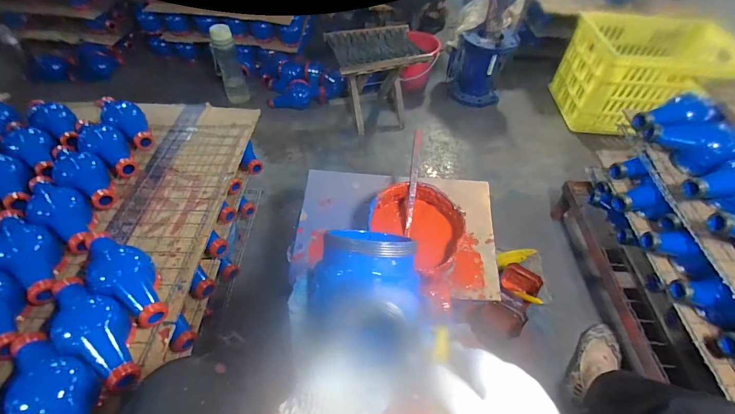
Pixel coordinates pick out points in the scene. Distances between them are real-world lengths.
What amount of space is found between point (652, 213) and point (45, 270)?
1.17 meters

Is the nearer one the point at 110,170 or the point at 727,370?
the point at 727,370

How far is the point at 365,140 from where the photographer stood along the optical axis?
3.986 feet

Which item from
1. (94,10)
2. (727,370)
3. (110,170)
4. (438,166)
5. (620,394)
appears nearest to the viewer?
(620,394)

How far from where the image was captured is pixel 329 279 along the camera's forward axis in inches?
11.30

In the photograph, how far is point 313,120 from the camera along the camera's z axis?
1.27 meters

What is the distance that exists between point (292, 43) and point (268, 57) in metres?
0.13

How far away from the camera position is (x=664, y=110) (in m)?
0.73

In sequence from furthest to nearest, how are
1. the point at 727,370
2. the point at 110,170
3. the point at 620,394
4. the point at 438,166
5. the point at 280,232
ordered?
the point at 438,166
the point at 280,232
the point at 110,170
the point at 727,370
the point at 620,394

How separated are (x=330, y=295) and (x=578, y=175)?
3.543 feet

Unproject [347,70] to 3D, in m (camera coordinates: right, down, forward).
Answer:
(-0.059, -0.407, 1.031)

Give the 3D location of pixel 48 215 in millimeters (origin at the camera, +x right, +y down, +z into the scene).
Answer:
(-566, 15, 616)

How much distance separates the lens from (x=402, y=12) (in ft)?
4.97

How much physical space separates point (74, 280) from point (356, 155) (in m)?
0.82

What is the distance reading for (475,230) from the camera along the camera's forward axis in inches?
26.11

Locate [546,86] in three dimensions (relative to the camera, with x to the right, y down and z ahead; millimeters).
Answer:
(738, -494, 1413)

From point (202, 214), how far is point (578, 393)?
840 mm

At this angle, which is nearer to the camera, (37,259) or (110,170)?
(37,259)

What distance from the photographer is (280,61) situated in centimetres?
137.1

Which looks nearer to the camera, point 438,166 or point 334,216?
point 334,216

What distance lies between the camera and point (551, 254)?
947 millimetres

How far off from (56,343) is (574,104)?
59.84 inches

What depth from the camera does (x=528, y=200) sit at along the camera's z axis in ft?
3.47
